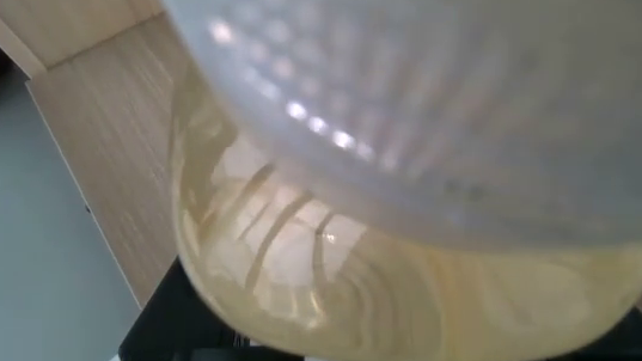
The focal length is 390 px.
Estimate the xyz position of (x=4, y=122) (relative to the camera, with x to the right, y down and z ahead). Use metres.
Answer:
(-0.986, -0.180, 1.218)

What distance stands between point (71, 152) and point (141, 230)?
0.400 feet

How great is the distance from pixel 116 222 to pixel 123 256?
0.034m

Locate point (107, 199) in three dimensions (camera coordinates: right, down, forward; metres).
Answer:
(-0.193, 0.017, 0.354)

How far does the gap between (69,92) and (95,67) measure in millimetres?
41

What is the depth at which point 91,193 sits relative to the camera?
35.8cm

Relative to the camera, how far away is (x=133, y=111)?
0.408 metres

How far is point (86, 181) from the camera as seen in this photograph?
0.364 metres

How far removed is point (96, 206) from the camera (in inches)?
13.80

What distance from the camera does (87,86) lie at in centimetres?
42.7

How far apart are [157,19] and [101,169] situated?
0.214m

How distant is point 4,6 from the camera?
0.380 meters

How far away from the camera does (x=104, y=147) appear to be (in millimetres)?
385

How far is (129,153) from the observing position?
1.250 ft

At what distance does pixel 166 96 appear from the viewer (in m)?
0.417

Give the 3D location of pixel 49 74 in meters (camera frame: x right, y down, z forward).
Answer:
(-0.305, -0.119, 0.440)

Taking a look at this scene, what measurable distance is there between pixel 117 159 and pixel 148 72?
11.7 cm
